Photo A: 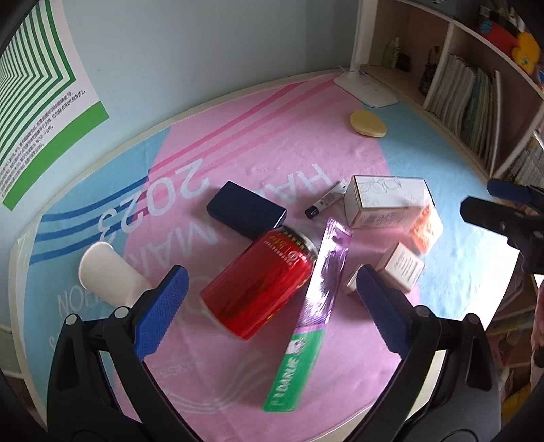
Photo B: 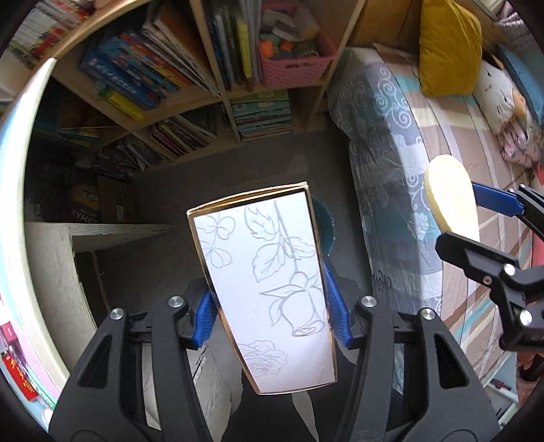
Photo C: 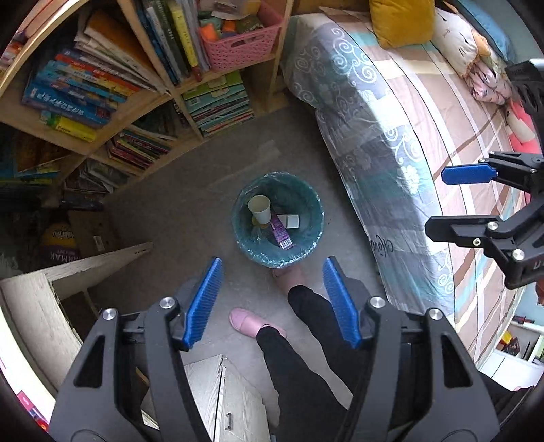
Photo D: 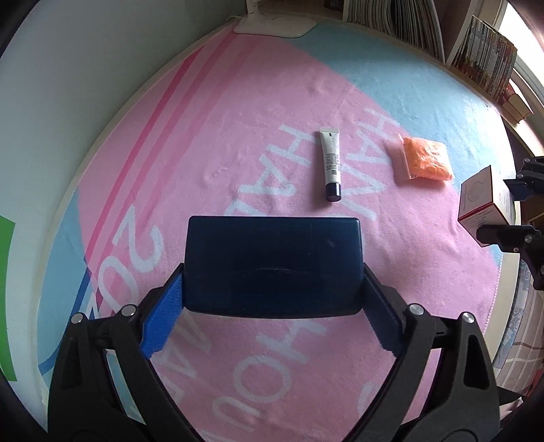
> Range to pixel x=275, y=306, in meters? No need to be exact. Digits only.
0.09
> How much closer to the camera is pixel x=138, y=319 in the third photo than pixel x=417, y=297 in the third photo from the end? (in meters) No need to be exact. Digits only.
0.38
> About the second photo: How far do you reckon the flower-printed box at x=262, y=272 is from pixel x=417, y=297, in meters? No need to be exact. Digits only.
0.59
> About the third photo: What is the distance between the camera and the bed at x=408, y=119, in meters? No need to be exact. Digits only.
0.39
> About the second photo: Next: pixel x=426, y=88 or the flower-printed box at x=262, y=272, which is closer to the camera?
flower-printed box at x=262, y=272
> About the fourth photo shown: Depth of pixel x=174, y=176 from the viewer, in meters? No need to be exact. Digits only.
0.19
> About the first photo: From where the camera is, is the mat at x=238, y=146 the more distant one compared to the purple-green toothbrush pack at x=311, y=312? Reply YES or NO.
YES
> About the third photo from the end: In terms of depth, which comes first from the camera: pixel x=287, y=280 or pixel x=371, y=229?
pixel x=287, y=280
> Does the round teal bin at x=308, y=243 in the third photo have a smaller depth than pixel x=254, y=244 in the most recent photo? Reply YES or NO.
NO
